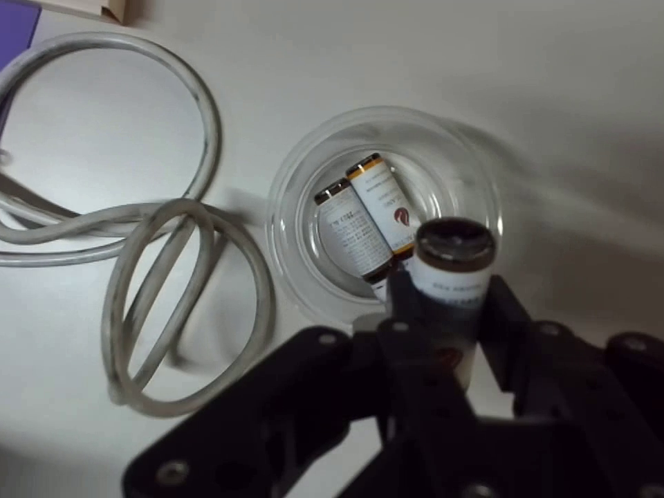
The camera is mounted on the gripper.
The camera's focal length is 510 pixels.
Estimate the camera's range to the point at (41, 34). 31.6 centimeters
Say the depth of the point at (523, 93). 31.9 centimeters
Who's farther from the camera here, the point at (384, 348) or the point at (57, 113)? the point at (57, 113)
What's the camera's distance to the point at (196, 344)? 33.3 centimeters
From the camera, how far is the point at (326, 362)? 11.2 centimeters
What is the distance between the camera and the point at (130, 416)? 33.6 centimeters
What's the as-the-crow-flies distance from the point at (196, 344) to the point at (41, 34)? 21.1 centimeters
